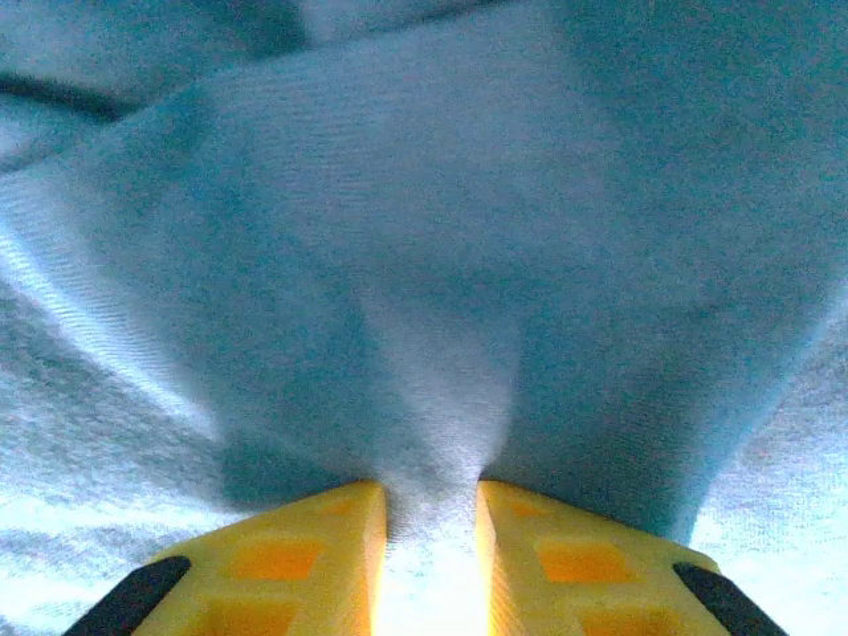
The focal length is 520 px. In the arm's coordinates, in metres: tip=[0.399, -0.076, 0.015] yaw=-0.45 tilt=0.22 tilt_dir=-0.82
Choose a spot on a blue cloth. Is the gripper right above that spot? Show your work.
Blue cloth: at (424, 265)
Going straight down, the gripper lands at: (431, 506)
Gap right in the picture ≈ 0.000 m
Gap up in the picture ≈ 0.047 m
Picture right, in the arm's axes = (cos(yaw), sin(yaw)) = (cos(-0.45), sin(-0.45)) = (0.900, -0.435)
Picture up, in the arm's axes = (-sin(yaw), cos(yaw)) = (0.435, 0.900)
Move = gap right · picture right + gap up · picture up = 0.000 · (0.900, -0.435) + 0.047 · (0.435, 0.900) = (0.020, 0.042) m
New position = tip + move = (0.399, -0.076) + (0.020, 0.042) = (0.419, -0.034) m
Length of the move = √(0.020² + 0.042²) = 0.047 m
Lined up (within 0.02 m)? 0.047 ≥ 0.02, so no
